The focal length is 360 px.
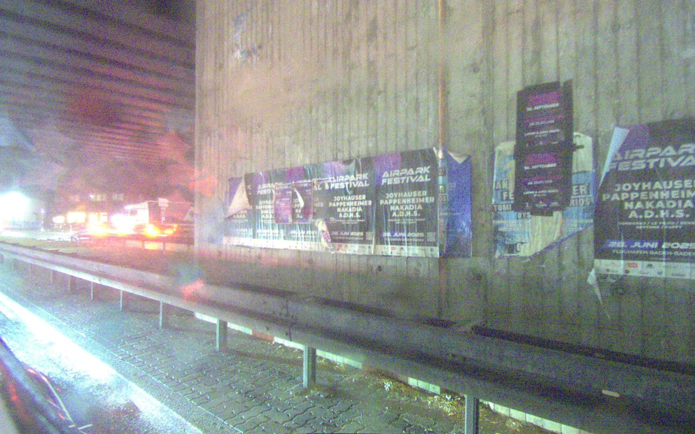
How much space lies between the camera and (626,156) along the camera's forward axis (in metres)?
2.03

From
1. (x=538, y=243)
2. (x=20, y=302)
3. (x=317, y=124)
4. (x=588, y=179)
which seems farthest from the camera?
(x=20, y=302)

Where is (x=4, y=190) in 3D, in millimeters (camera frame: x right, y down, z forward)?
(-43872, -3152, 46992)

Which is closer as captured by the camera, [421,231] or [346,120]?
[421,231]

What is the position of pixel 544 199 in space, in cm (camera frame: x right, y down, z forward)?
(128, -10, 229)

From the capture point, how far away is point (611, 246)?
2.08 m

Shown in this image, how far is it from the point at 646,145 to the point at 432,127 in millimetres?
1299

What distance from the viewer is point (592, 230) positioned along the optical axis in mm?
2140

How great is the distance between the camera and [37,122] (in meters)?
12.8

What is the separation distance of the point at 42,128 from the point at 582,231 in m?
17.5

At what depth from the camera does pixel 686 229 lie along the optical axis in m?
1.89

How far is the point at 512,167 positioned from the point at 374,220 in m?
1.15

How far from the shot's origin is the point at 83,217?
60192mm

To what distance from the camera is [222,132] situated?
4.63 metres

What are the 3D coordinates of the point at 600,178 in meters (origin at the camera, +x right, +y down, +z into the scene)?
(1.52, -0.21, 2.13)

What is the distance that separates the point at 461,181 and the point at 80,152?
2139 centimetres

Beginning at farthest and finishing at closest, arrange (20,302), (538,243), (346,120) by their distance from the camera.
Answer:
(20,302), (346,120), (538,243)

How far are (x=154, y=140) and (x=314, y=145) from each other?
15.1 metres

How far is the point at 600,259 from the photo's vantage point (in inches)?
83.8

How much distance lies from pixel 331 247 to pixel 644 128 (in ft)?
7.82

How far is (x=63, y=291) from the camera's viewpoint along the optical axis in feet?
22.8

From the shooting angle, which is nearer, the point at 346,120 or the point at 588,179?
the point at 588,179

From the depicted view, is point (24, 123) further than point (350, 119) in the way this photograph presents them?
Yes
